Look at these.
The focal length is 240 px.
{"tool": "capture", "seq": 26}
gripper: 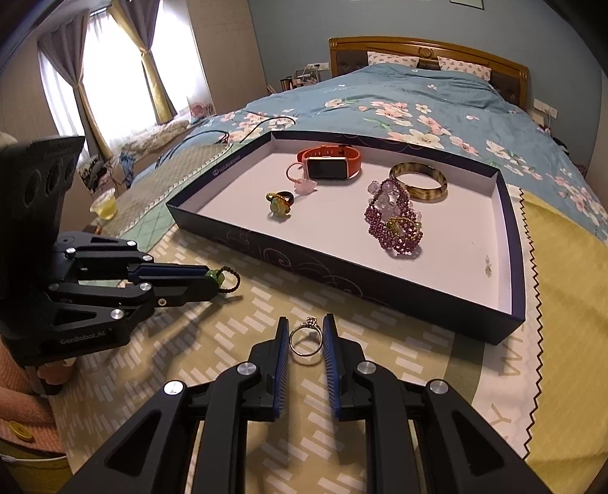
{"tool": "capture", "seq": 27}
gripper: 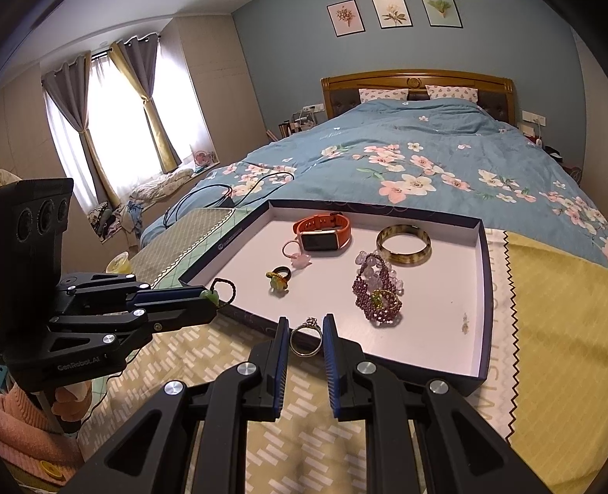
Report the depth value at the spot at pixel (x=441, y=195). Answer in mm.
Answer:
456
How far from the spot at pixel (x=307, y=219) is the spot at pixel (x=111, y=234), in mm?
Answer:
2027
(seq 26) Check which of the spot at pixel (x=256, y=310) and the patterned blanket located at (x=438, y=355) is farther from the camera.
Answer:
spot at pixel (x=256, y=310)
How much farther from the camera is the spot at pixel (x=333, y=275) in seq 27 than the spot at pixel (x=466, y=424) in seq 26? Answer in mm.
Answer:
198
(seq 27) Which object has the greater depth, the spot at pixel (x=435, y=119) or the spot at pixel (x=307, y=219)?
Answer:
spot at pixel (x=435, y=119)
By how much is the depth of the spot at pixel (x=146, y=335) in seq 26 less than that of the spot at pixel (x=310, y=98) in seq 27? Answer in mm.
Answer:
2093
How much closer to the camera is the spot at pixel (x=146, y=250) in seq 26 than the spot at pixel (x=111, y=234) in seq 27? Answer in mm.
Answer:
1309
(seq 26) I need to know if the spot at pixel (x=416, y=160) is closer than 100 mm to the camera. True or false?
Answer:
false
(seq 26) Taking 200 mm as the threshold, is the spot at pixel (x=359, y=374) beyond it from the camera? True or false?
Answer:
false
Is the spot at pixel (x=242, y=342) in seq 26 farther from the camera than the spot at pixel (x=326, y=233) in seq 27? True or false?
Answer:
false
